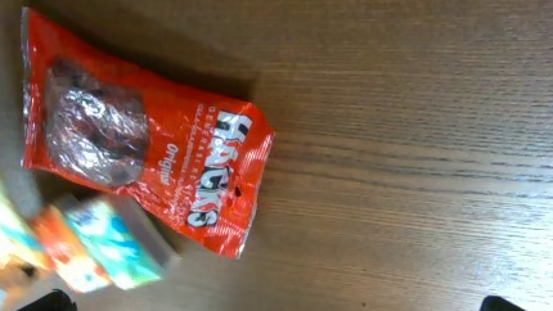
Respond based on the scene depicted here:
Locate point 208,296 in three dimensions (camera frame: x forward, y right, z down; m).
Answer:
(0.338, -0.055, 0.115)

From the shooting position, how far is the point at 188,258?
32.5 centimetres

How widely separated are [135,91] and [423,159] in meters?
0.167

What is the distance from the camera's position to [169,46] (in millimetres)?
249

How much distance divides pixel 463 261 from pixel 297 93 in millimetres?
146

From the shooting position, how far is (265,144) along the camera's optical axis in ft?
0.804

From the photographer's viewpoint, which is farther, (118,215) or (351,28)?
(118,215)

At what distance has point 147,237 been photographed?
0.304 meters

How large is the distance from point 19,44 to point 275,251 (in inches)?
8.84

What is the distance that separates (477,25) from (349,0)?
0.204 feet

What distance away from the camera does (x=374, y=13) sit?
0.686ft

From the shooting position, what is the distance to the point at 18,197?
0.351 m

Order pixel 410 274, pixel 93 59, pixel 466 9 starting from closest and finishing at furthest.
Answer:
pixel 466 9 < pixel 93 59 < pixel 410 274

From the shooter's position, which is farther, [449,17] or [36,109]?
[36,109]

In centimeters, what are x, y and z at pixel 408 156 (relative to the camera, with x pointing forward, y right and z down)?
(23.7, 7.5, 0.0)

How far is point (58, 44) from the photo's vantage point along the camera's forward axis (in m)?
0.247

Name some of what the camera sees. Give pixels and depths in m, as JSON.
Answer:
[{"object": "red packet", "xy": [142, 138], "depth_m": 0.242}]

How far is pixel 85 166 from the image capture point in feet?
0.849
